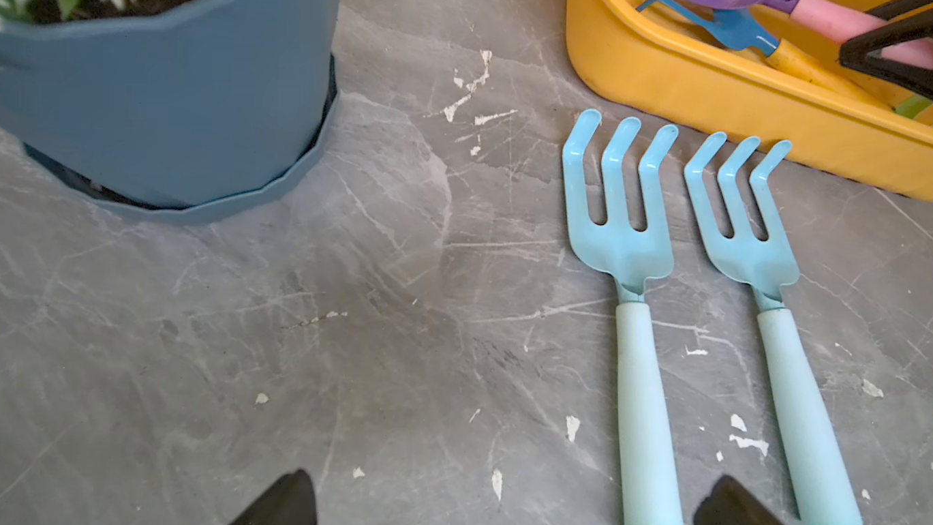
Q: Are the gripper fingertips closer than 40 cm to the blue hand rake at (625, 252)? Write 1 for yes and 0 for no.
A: 1
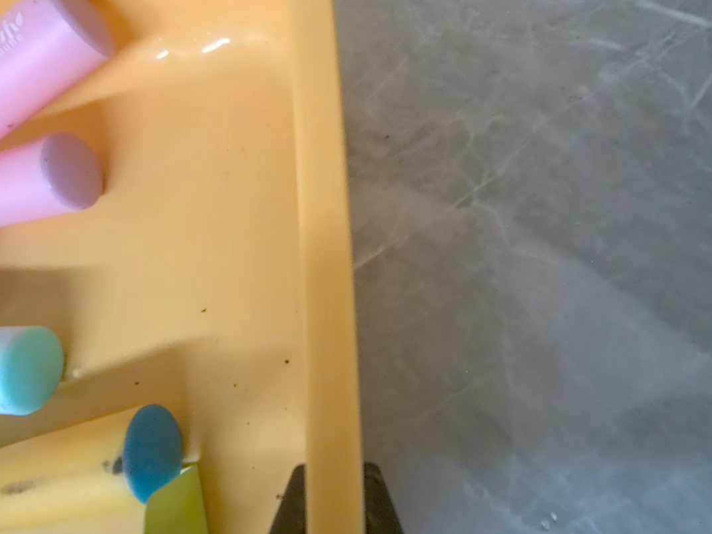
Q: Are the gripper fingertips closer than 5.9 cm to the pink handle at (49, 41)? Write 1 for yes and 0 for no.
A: 0
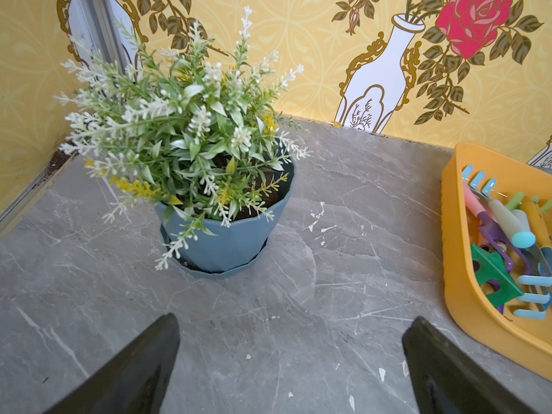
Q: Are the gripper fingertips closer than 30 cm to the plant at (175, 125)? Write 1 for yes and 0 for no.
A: 1
